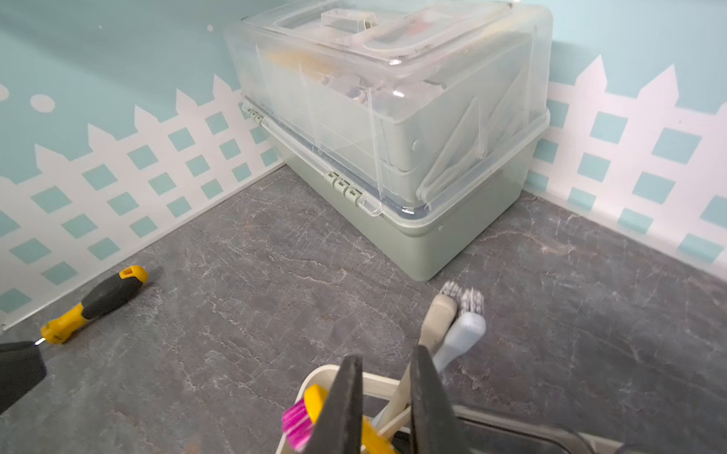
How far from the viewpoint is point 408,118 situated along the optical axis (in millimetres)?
214

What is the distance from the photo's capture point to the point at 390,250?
34.3 centimetres

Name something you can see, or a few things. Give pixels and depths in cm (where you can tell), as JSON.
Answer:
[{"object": "grey-blue toothbrush", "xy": [466, 329], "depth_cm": 12.1}, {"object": "yellow toothbrush", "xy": [312, 402]}, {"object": "beige toothbrush", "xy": [439, 317], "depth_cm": 12.5}, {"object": "clear-lidded grey-green box", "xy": [389, 130]}, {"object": "yellow-and-black screwdriver", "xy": [93, 302], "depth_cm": 38.3}]

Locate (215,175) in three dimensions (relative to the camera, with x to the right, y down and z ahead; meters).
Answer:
(-0.266, -0.088, 0.564)

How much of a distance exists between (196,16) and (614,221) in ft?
2.076

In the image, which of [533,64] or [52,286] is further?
[52,286]

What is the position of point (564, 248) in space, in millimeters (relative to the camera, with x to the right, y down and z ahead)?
(229, 22, 336)

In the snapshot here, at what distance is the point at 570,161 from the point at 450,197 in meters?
0.233

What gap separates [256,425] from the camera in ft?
0.927

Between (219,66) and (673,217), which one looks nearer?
(673,217)

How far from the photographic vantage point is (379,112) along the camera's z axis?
0.733ft

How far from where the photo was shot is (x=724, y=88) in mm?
243

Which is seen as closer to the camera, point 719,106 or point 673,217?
point 719,106

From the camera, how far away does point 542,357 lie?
0.888 ft

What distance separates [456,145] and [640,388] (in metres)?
0.235

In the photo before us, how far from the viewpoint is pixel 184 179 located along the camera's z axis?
535 millimetres

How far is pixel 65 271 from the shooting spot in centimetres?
49.8

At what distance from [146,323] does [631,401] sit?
486 mm
